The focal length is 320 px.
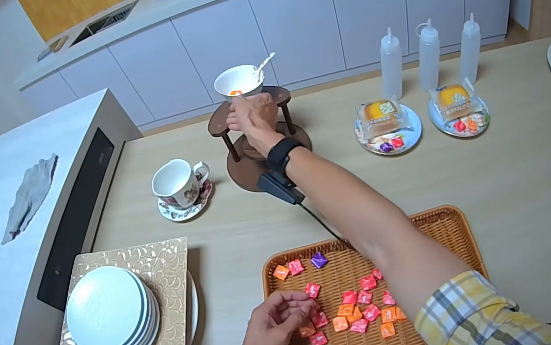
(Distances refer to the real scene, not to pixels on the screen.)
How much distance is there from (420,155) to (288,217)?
301 mm

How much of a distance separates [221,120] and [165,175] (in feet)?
0.546

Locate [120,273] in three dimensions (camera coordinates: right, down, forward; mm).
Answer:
(-272, 192, 511)

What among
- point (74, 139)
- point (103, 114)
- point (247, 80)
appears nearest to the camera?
point (247, 80)

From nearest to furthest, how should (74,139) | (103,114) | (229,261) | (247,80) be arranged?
(229,261), (247,80), (74,139), (103,114)

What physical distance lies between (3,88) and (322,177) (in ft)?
10.029

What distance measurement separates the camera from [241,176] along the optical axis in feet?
2.297

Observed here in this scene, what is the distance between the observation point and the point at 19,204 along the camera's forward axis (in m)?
0.599

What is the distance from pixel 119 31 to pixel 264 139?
1.728 meters

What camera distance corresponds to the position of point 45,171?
64.4 cm

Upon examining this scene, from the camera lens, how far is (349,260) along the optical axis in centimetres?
52.1

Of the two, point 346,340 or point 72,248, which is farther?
point 72,248

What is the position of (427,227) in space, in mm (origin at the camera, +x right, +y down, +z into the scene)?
(272, 102, 515)

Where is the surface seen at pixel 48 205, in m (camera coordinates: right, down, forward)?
(-0.496, 0.090, 0.574)

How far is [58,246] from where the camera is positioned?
0.556m

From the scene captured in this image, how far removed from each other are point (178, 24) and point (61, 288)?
1.575m

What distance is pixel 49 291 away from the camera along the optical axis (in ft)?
1.632

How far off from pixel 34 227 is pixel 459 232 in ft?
2.757

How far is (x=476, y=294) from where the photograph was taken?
8.60 inches

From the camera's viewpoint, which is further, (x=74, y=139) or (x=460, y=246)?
(x=74, y=139)

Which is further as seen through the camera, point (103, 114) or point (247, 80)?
point (103, 114)

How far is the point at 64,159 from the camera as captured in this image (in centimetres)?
66.6

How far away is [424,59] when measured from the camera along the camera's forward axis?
640 mm
